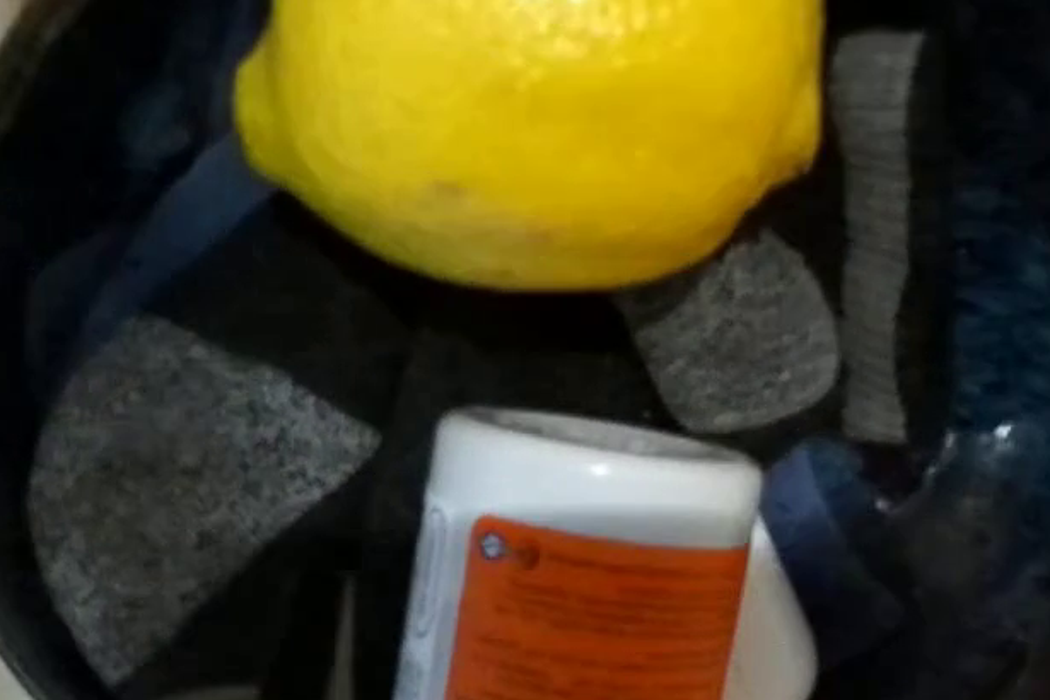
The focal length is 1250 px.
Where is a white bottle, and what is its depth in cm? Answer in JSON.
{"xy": [598, 630], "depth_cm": 18.9}
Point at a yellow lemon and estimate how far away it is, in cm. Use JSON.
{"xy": [550, 84], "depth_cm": 14.2}
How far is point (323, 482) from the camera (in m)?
0.213
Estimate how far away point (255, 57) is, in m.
0.168
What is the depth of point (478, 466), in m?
0.197
